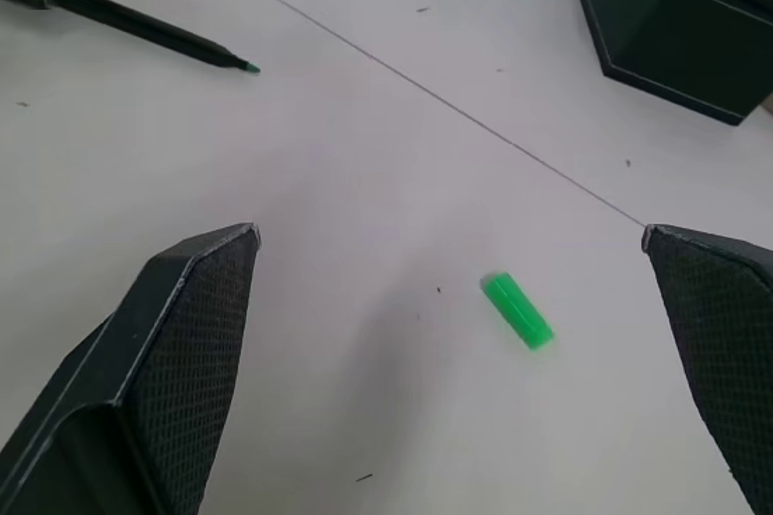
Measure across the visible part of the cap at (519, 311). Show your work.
True size ≈ 3.4 cm
Edge pixels: (490, 274), (545, 345)
Size in the image = √((545 - 490)² + (345 - 274)²) = 90 px
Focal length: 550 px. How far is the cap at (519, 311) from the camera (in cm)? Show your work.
Depth = focal length × true size / size in the image = 550 × 3.4 / 90 = 20.8 cm
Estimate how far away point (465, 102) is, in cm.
33.2
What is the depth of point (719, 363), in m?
0.08
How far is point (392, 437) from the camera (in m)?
0.18
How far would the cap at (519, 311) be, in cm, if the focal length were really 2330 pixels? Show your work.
Depth = focal length × true size / size in the image = 2330 × 3.4 / 90 = 88.0 cm
